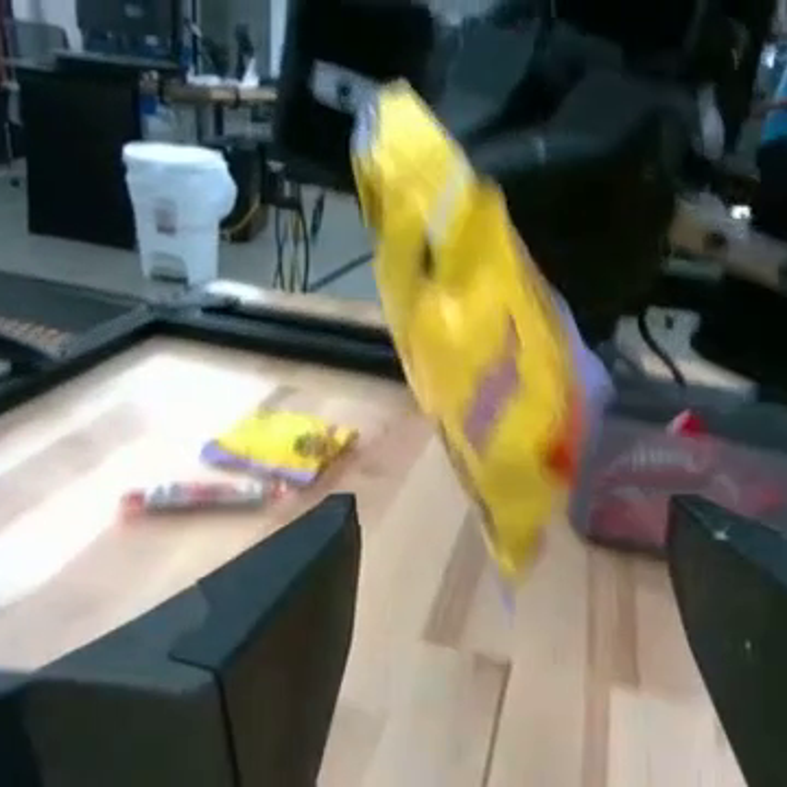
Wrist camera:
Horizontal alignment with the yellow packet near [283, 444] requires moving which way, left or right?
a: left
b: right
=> a
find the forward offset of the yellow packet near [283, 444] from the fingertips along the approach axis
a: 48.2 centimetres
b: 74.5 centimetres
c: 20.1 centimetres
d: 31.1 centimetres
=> d
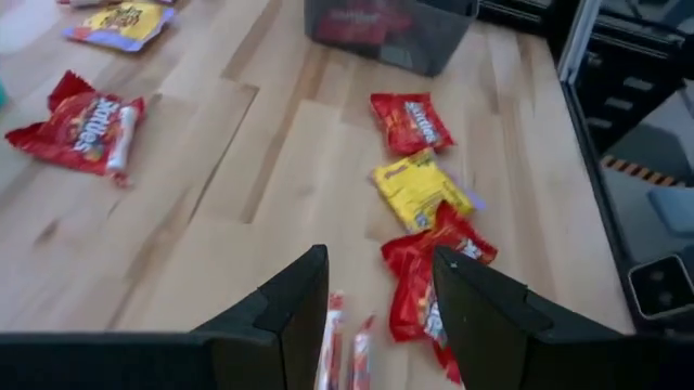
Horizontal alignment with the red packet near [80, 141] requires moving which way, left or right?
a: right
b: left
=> b
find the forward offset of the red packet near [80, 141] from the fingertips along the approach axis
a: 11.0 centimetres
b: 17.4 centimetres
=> b
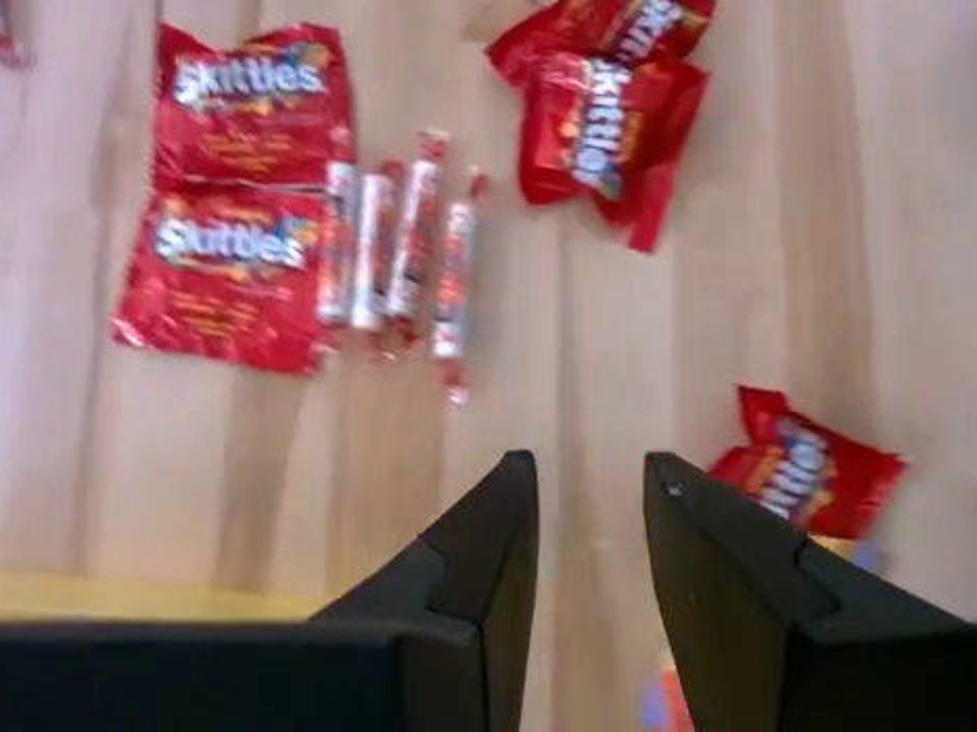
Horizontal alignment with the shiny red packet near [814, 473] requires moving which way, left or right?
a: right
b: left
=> a
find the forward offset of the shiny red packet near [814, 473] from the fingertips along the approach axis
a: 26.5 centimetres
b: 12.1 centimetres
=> b
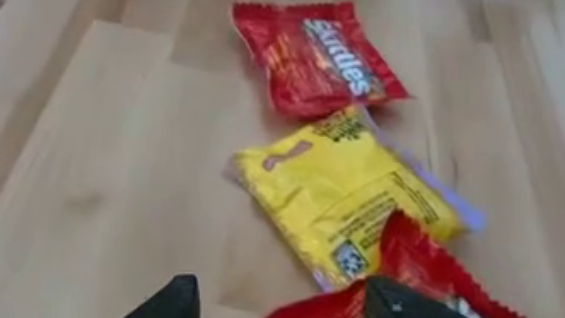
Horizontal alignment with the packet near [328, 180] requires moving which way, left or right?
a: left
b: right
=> b
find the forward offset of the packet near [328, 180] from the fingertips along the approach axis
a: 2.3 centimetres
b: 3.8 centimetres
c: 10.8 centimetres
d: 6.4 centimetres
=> c
